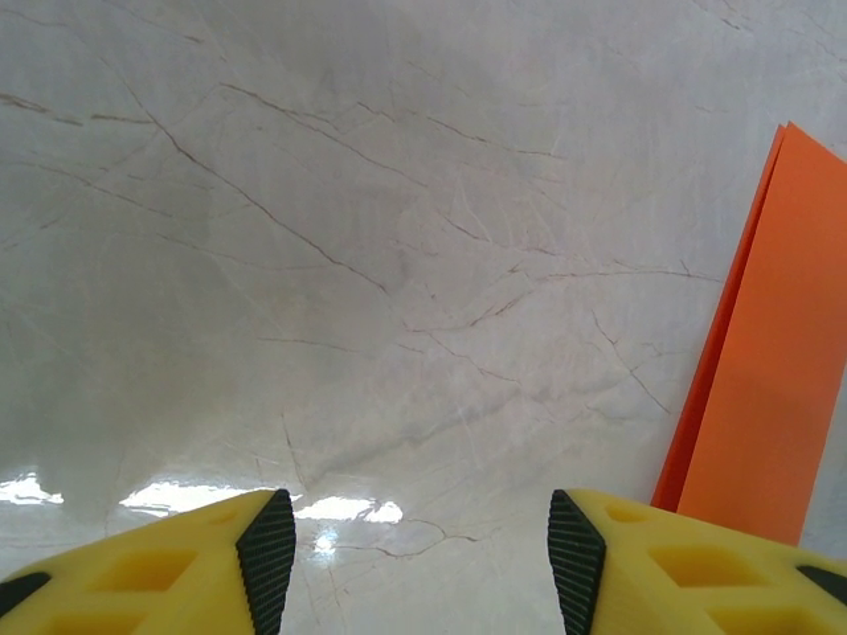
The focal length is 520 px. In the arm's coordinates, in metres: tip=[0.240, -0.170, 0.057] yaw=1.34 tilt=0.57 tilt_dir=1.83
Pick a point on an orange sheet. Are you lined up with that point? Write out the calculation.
Orange sheet: pixel (781, 364)
Where the gripper would land: (335, 434)
Gap right in the image ≈ 0.198 m
Gap up in the image ≈ -0.010 m (as if seen from straight overhead; perspective puts the point's pixel above the landing spot)
Image right, in the arm's axes = (cos(yaw), sin(yaw)) = (cos(1.34), sin(1.34)) = (0.229, 0.973)
Image up, in the arm's axes = (-sin(yaw), cos(yaw)) = (-0.973, 0.229)
Move = gap right × image right + gap up × image up = 0.198 × (0.229, 0.973) + (-0.010) × (-0.973, 0.229) = (0.055, 0.190) m
Goal = tip + move = (0.240, -0.170) + (0.055, 0.190) = (0.295, 0.020) m
Length of the move = √(0.055² + 0.190²) = 0.198 m
Lined up (within 0.02 m)? 0.198 ≥ 0.02, so no
